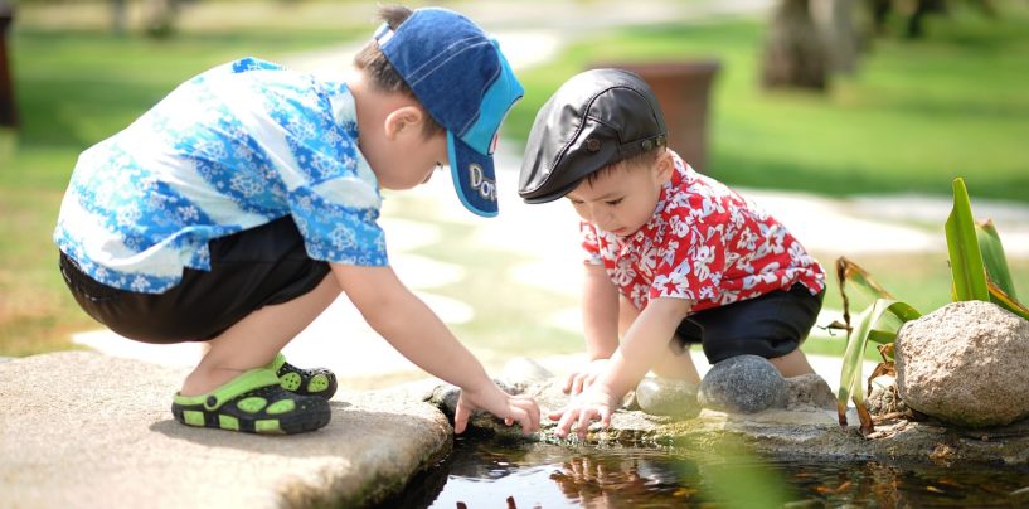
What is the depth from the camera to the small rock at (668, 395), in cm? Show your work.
Edges: (634, 394), (701, 404)
Actual span across the line of sight ~ 15.8 cm
Span in pixels = sqrt((701 - 634)**2 + (404 - 394)**2) = 68 px
Focal length ~ 1230 px
Distance = focal length * actual span / span in pixels = 1230 * 15.8 / 68 = 285.8 cm
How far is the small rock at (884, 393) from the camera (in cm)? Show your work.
Edges: (866, 402), (904, 402)
Actual span across the line of sight ~ 8.8 cm
Span in pixels = 904 - 866 = 38 px
Distance = focal length * actual span / span in pixels = 1230 * 8.8 / 38 = 284.8 cm
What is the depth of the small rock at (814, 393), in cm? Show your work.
Edges: (788, 398), (836, 398)
Actual span across the line of sight ~ 11.5 cm
Span in pixels = 836 - 788 = 48 px
Distance = focal length * actual span / span in pixels = 1230 * 11.5 / 48 = 294.7 cm
